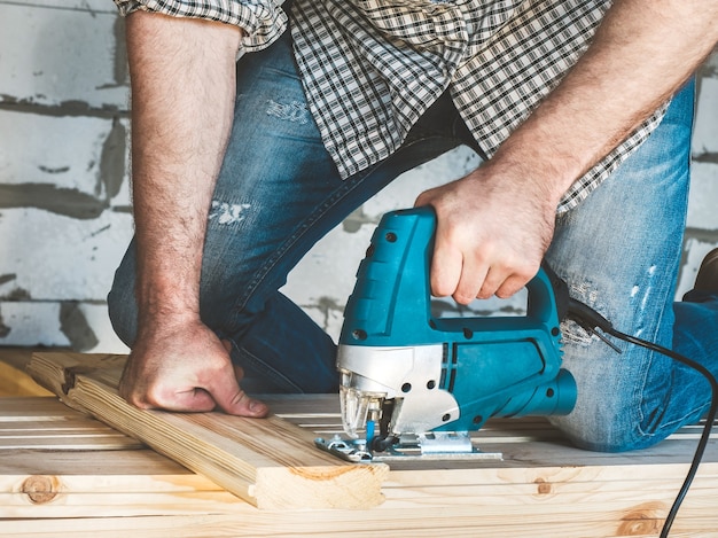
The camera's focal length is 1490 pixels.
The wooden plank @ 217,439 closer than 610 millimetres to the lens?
no
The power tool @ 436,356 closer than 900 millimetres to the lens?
no
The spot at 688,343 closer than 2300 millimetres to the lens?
yes
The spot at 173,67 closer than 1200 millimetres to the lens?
no
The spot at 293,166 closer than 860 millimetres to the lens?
no
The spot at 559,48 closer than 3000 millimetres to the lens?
yes
